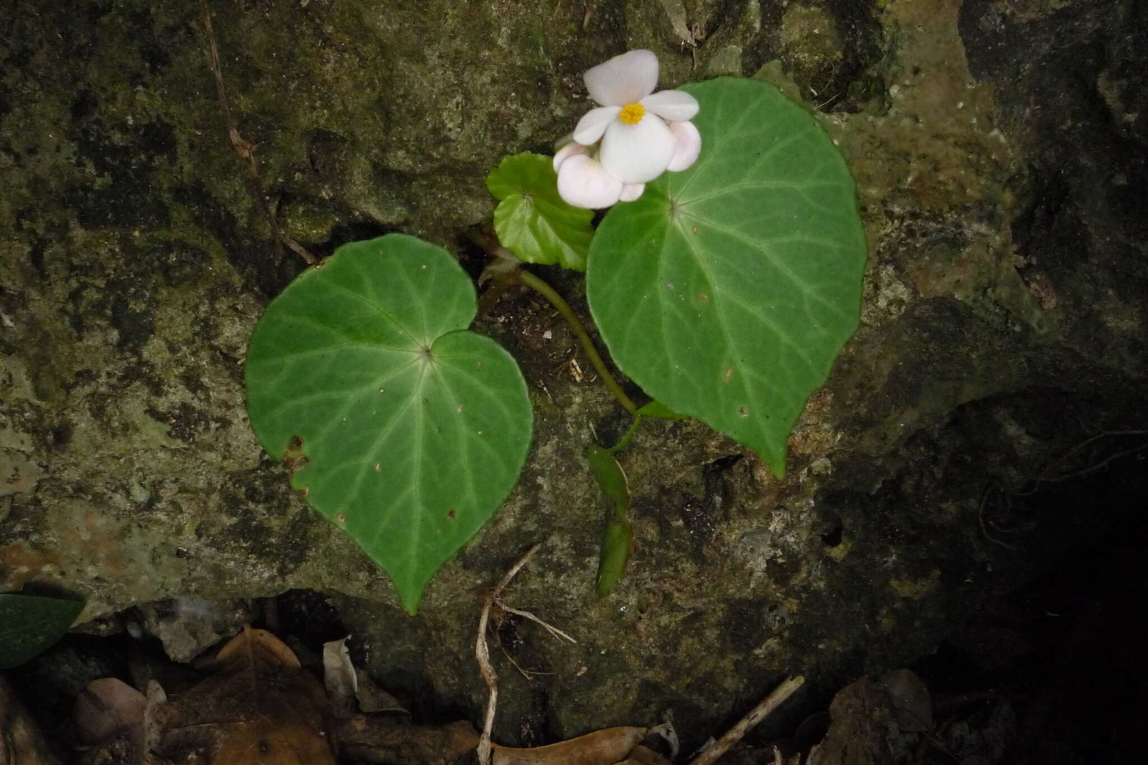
Give me the longest visible dimension of the begonia plant. Measure in mm.
About 119 mm.

Give me the longest visible dimension of the white flower. Measure in mm.
About 29 mm.

teleop here, will the green heart-shaped leaf at (735, 270) fit between the pads at 130 mm open? Yes or no?
Yes.

What is the direct line distance between the white flower at (626, 134) and the dried twig at (537, 621) in mm?
127 mm or so.

Is the dried twig at (537, 621) or is the white flower the farther one from the camera?
The dried twig is the farther one.

